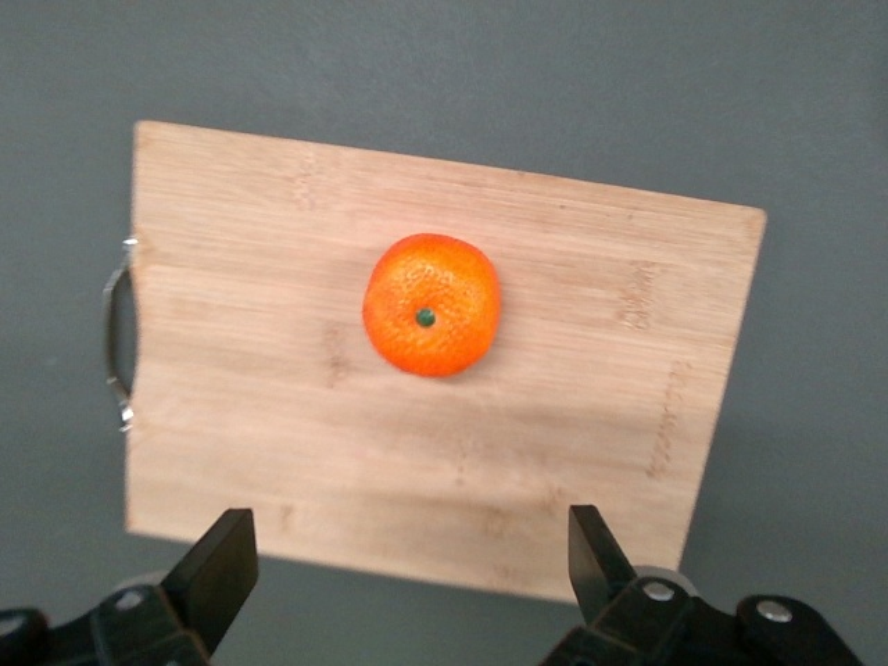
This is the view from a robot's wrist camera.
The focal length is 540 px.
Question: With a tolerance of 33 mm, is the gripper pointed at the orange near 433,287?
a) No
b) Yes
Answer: a)

